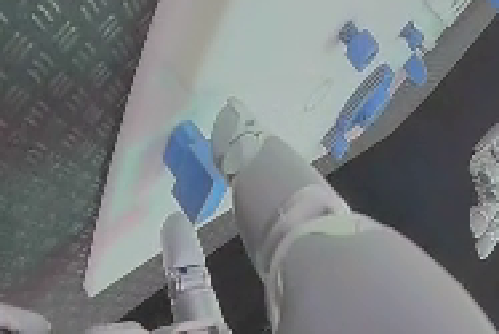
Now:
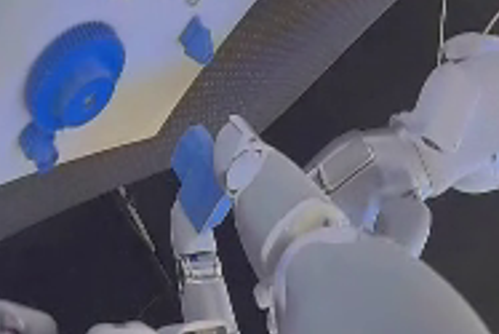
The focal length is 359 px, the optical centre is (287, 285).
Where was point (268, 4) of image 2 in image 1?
[443, 33]
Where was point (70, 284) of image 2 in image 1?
[237, 270]
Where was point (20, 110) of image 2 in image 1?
[333, 115]
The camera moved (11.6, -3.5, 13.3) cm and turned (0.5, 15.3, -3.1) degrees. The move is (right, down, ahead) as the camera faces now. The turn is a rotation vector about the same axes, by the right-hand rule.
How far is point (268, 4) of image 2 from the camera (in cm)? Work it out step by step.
Same point in image 1: (443, 33)
Lens distortion: too large to triangulate
Depth: about 28.6 cm
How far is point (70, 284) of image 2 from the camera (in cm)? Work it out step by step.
Same point in image 1: (237, 270)
Lens distortion: too large to triangulate
Depth: about 70.6 cm
